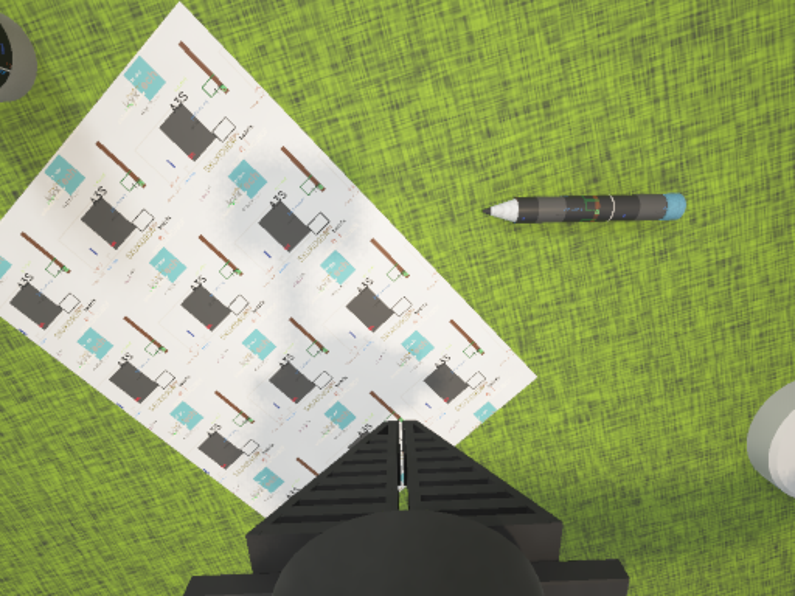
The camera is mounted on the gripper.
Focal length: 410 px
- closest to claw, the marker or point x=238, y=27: the marker
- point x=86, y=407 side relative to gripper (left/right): left
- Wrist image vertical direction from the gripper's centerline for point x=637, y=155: up
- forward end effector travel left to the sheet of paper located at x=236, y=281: 0.104 m
